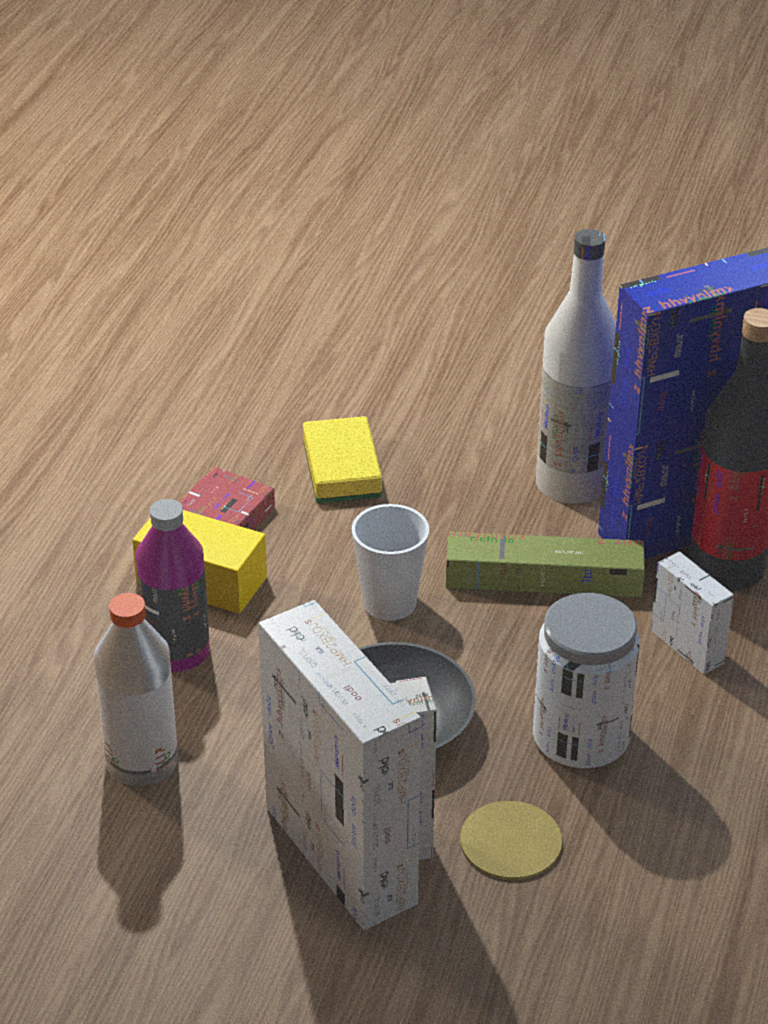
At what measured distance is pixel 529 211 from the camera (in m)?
2.687

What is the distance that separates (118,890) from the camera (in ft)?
6.045

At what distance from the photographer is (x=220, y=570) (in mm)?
2086

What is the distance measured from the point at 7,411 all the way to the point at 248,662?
487 mm

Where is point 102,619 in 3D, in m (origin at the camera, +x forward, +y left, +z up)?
(2.106, 0.274, -0.105)

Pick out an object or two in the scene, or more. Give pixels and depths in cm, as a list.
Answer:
- coaster [511,840]: 188.2 cm
- box [341,762]: 172.0 cm

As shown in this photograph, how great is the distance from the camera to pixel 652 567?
2.168 meters

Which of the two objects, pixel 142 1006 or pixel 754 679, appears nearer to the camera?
pixel 142 1006

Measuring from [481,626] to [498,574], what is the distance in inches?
2.33

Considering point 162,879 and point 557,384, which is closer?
point 162,879

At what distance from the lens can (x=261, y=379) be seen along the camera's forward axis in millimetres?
2412

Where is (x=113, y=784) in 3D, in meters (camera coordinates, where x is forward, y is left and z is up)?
(1.937, 0.242, -0.244)

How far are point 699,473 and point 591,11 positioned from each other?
3.987 ft

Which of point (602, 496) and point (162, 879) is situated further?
point (602, 496)

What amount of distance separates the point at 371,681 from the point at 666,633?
453 millimetres

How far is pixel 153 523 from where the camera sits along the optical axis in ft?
6.434

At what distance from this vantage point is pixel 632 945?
1799mm

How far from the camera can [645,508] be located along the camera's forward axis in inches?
83.94
